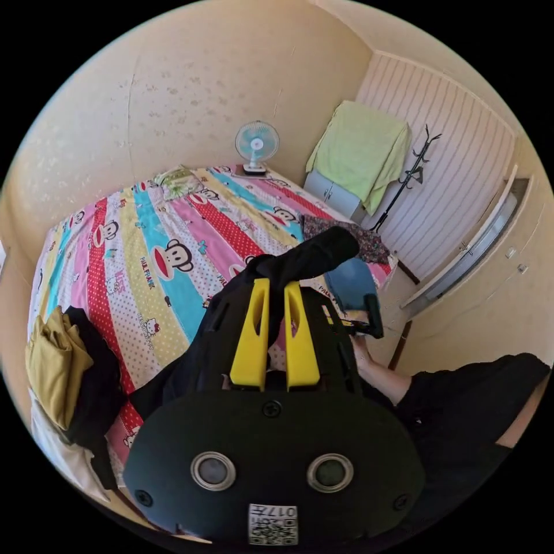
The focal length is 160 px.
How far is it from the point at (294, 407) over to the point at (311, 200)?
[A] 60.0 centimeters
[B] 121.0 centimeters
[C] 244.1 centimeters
B
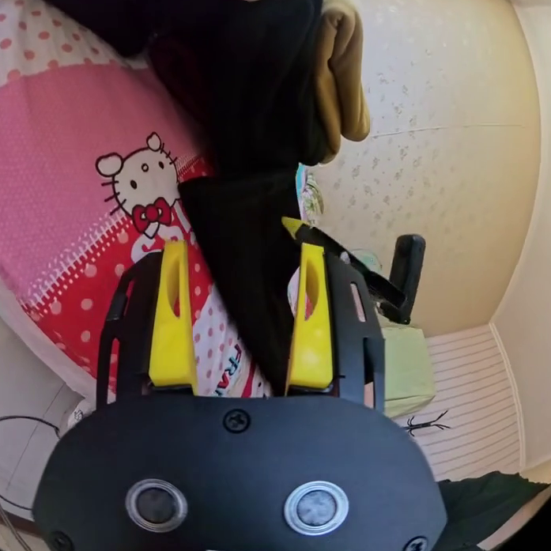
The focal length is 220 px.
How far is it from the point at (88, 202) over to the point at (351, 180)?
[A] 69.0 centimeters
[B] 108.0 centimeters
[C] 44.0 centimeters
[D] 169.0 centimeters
D
